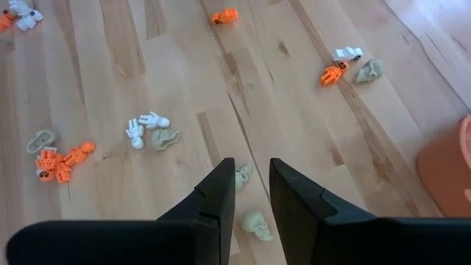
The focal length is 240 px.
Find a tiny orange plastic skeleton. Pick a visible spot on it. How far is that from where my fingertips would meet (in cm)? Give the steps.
Where the fingertips would meet: pixel (256, 171), depth ≈ 10.9 cm
Tiny orange plastic skeleton: pixel (334, 72), depth ≈ 26.4 cm
Forward = object depth - fingertip depth = 26.4 - 10.9 = 15.5 cm
Right of the fingertips ≈ 10.2 cm
Down from the fingertips ≈ -8.4 cm
Distance = √(forward² + right² + down²) = √(15.5² + 10.2² + (-8.4)²) = 20.4 cm
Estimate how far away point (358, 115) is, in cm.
25.9
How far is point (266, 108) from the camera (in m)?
0.273
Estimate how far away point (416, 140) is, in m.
0.244
